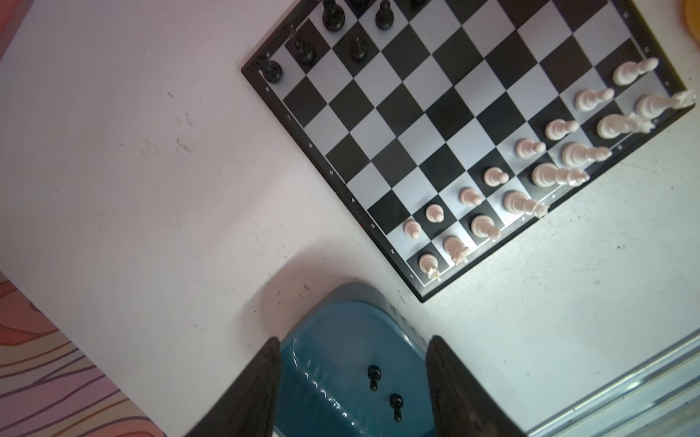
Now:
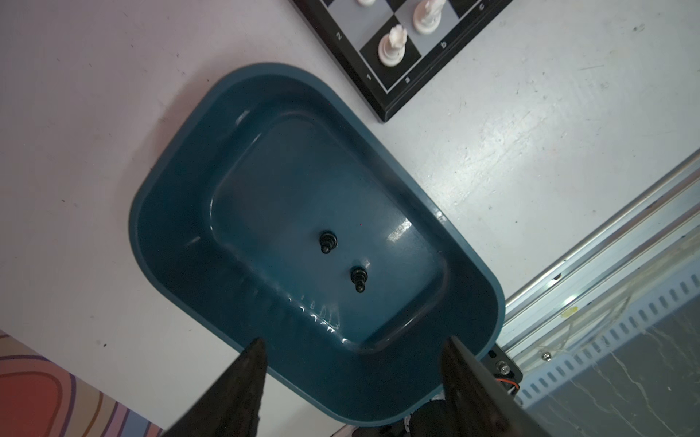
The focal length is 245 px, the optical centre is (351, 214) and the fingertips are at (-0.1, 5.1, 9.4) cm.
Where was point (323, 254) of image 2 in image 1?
[370, 382]
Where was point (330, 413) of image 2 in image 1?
out of view
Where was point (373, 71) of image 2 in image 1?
[415, 273]
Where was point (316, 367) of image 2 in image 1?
out of view
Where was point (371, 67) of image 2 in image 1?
[414, 270]
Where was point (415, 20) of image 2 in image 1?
[446, 248]
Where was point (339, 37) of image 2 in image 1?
[392, 252]
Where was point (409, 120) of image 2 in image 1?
[441, 296]
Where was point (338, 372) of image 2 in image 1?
out of view
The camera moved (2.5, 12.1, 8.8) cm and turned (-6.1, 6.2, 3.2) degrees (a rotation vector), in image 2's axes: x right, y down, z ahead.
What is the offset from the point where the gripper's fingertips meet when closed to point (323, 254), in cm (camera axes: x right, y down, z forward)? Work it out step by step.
In image 1: (370, 382)
Lens distortion: small, but non-square pixels can throw off triangulation
Depth ≈ 22.5 cm
Right of the camera ≈ -2.5 cm
Down from the camera ≈ 3.4 cm
Offset = (right, down, depth) - fingertips = (-2.5, 3.4, 22.5) - (-0.1, 5.1, 9.4) = (-2.4, -1.7, 13.1) cm
Between the fingers? no
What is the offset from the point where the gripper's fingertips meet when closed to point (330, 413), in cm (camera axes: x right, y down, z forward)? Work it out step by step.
In image 1: out of view, so can't triangulate
Depth ≈ 19.5 cm
Right of the camera ≈ -1.7 cm
Down from the camera ≈ 14.9 cm
Offset = (right, down, depth) - fingertips = (-1.7, 14.9, 19.5) - (-0.1, 5.1, 9.4) = (-1.6, 9.8, 10.1) cm
Between the fingers? no
